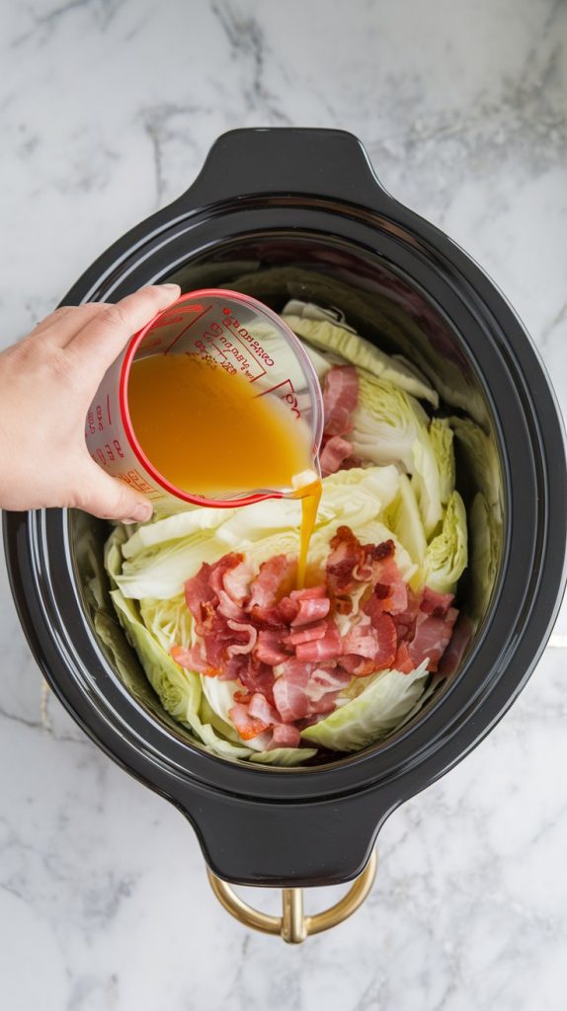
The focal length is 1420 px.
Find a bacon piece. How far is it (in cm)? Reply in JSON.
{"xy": [340, 398], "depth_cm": 82.7}
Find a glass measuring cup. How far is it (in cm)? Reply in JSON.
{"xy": [228, 350], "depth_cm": 73.2}
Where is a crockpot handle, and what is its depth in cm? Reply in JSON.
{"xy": [287, 168], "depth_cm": 73.3}
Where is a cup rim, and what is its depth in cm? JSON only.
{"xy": [130, 427], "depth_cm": 67.0}
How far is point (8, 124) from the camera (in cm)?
89.1
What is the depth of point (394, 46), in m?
0.893
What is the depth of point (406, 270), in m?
0.743
